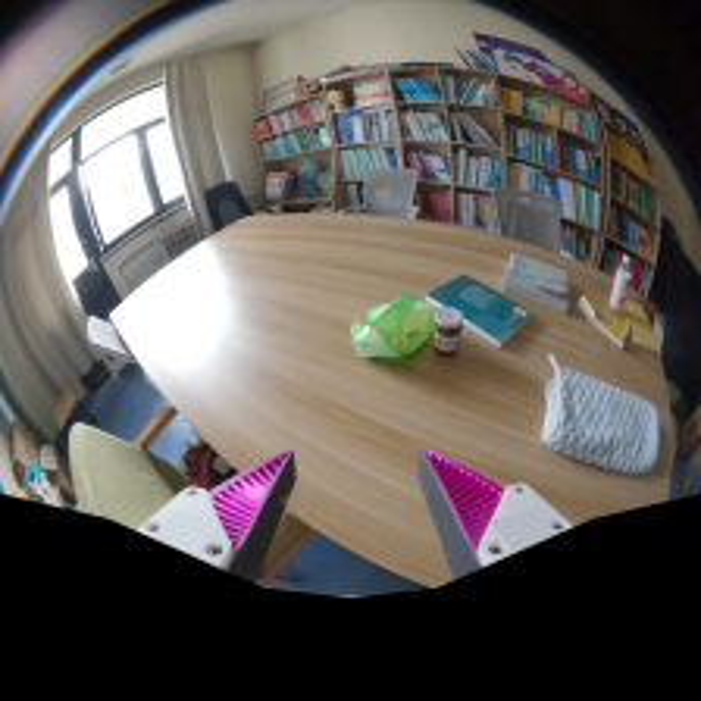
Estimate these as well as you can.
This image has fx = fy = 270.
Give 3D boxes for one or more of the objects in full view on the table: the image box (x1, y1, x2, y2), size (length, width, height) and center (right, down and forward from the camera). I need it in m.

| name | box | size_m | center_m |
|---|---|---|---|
| small brown jar | [432, 307, 463, 354] | [0.055, 0.053, 0.091] | [0.194, -0.031, 0.534] |

